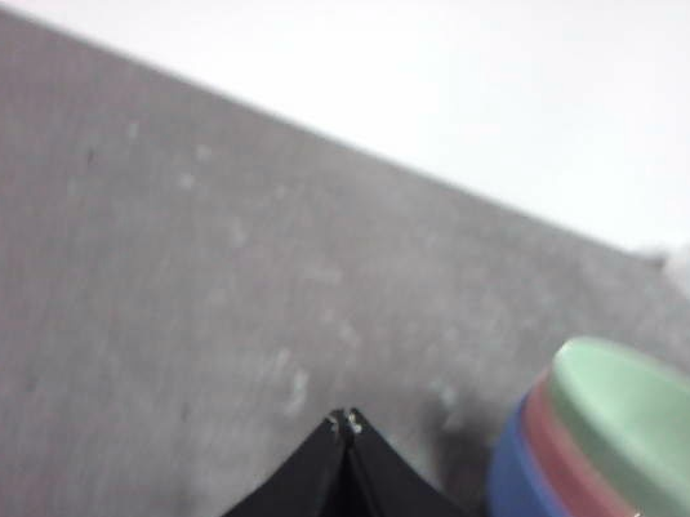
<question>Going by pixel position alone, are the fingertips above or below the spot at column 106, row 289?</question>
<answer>Below</answer>
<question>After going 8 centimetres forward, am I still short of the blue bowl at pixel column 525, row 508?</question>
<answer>Yes</answer>
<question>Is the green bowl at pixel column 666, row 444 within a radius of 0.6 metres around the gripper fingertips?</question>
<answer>Yes</answer>
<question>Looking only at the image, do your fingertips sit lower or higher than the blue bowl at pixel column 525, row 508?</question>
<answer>Higher</answer>
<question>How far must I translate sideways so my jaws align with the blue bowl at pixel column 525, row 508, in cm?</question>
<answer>Right 8.5 centimetres</answer>
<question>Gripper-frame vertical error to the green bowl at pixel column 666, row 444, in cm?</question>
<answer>Down 13.4 centimetres</answer>
